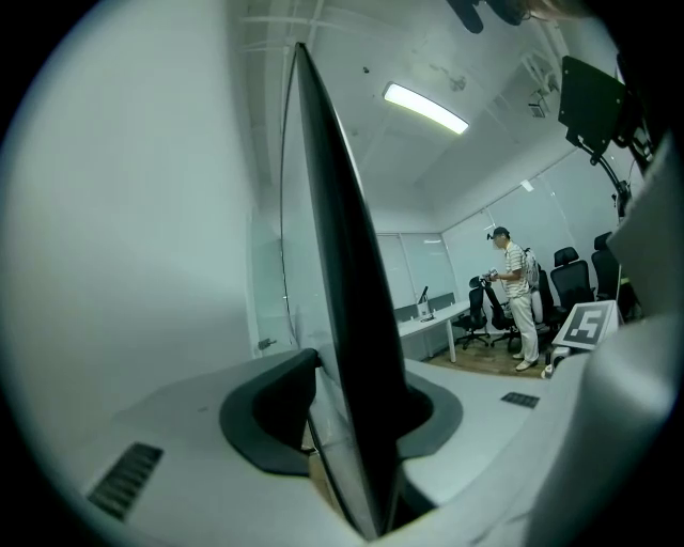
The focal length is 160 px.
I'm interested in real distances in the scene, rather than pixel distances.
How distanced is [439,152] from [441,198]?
0.930m

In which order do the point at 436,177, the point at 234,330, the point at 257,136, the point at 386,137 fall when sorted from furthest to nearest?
the point at 436,177, the point at 386,137, the point at 257,136, the point at 234,330

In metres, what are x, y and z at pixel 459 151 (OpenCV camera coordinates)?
(2.225, -2.289, 2.195)

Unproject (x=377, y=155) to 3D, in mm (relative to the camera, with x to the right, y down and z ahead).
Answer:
(619, -1957, 2309)

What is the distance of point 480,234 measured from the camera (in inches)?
91.87

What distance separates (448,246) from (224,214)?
367.6 cm

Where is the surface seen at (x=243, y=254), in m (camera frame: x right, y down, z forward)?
(-0.812, -0.148, 1.220)

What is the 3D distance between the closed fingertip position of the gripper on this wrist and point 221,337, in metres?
0.875

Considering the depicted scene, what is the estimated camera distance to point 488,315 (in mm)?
2182

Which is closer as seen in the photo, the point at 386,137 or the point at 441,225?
the point at 386,137

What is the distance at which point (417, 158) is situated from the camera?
2447mm

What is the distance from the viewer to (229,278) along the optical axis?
897mm

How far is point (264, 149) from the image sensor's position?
5.595 ft

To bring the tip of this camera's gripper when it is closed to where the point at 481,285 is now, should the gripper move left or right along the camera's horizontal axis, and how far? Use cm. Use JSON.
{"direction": "right", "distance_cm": 225.0}

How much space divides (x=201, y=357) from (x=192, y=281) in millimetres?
304

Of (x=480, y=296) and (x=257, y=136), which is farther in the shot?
(x=480, y=296)

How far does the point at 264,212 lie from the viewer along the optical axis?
7.049 ft

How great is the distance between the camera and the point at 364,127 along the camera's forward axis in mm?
1736

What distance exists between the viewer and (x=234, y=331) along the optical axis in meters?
0.843

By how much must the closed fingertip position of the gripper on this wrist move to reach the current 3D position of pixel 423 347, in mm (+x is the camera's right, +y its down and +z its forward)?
(1407, 1234, 2316)

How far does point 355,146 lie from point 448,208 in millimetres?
2187

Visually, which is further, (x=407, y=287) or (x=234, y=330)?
(x=407, y=287)

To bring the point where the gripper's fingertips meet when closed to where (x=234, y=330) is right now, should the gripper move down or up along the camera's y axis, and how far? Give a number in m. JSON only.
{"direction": "down", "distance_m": 0.303}

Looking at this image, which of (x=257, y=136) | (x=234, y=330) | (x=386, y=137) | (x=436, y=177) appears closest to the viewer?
(x=234, y=330)

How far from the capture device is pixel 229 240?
0.947 m

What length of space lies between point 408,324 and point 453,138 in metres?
3.262

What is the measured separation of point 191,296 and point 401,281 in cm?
261.3
